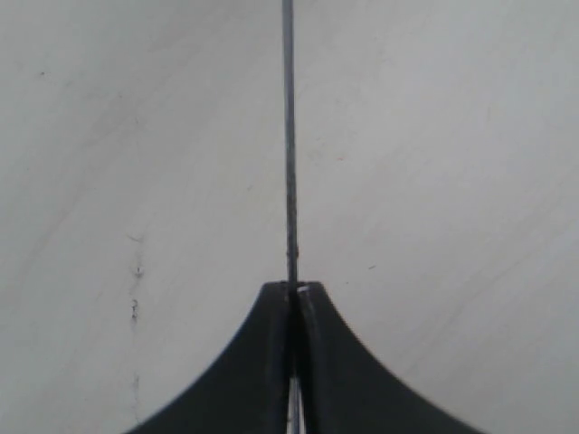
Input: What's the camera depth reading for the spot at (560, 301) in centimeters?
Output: about 24.0 cm
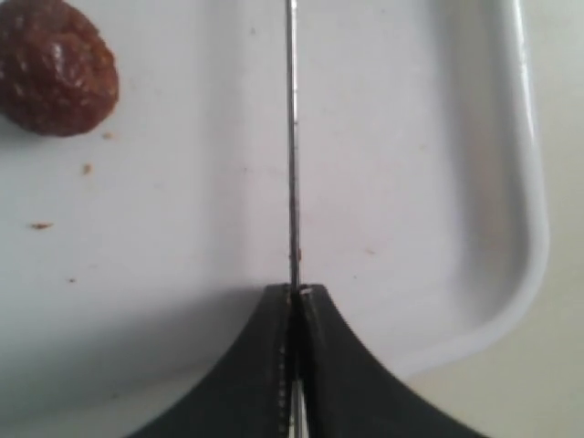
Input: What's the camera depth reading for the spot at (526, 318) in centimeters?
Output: about 14.2 cm
